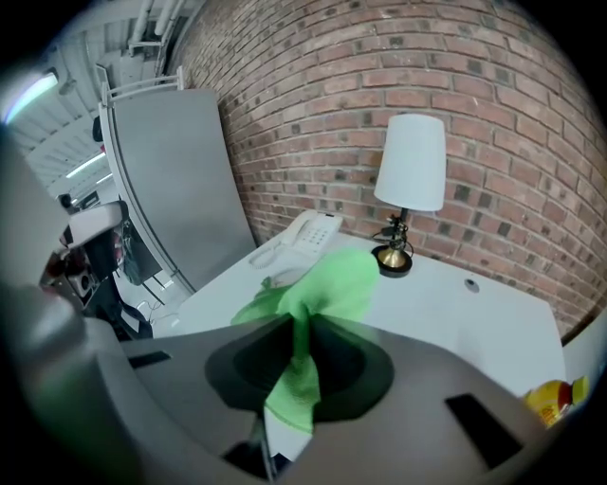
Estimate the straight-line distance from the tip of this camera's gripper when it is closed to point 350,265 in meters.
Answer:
0.060

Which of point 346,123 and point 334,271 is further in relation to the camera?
point 346,123

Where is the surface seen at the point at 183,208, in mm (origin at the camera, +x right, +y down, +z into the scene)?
(-575, -161, 544)

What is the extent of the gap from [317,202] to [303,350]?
1.776ft

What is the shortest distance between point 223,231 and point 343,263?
2.671 feet

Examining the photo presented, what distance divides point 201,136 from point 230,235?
1.823 feet

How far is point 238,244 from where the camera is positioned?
2.845ft

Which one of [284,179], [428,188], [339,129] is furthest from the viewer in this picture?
[284,179]

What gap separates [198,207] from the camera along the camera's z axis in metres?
0.606

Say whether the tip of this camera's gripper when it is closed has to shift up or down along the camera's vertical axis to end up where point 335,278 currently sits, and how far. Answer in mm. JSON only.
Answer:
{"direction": "up", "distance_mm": 23}

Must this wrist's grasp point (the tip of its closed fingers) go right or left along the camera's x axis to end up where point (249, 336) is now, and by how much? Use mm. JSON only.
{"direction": "left", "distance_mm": 22}

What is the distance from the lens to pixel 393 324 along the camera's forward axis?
26.3 centimetres

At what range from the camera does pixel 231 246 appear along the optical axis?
82.8 centimetres

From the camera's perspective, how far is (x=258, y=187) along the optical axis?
737mm

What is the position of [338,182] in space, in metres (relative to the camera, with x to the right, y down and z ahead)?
(0.114, -0.215, 0.476)

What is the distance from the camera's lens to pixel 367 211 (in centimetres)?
47.0

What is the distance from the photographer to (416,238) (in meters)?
0.408

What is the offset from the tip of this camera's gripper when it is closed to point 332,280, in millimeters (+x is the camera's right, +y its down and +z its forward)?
(29, -21, 10)

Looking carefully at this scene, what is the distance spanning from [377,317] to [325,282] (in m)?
0.262

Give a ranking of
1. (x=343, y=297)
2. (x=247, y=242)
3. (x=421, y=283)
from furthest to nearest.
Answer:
(x=247, y=242)
(x=421, y=283)
(x=343, y=297)

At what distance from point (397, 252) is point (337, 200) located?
28.1cm

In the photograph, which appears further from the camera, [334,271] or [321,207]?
[321,207]

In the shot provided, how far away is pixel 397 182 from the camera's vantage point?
237 millimetres

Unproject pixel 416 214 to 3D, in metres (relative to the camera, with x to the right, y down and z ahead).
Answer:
(0.344, -0.089, 0.375)

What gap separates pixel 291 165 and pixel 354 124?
0.947 ft

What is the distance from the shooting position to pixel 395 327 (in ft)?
0.843

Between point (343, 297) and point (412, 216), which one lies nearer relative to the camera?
point (343, 297)
